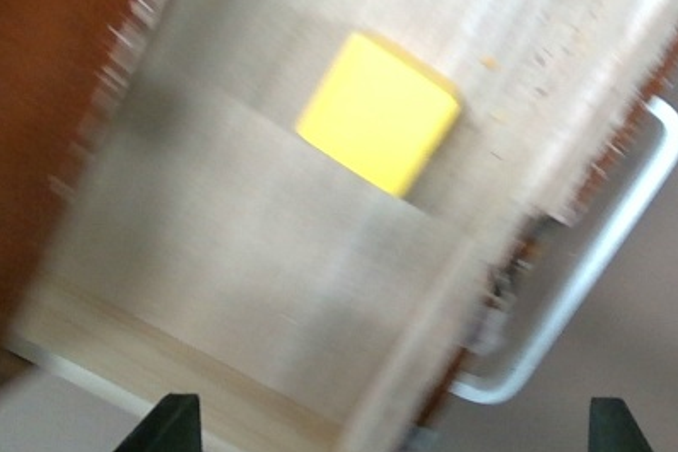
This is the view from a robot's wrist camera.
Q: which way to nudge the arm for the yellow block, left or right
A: left
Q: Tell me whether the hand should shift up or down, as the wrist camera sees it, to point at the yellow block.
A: up
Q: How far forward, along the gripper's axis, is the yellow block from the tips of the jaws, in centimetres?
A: 11.2 cm
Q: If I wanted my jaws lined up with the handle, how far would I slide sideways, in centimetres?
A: right by 3.6 cm
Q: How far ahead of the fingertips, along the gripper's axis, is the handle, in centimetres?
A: 15.0 cm
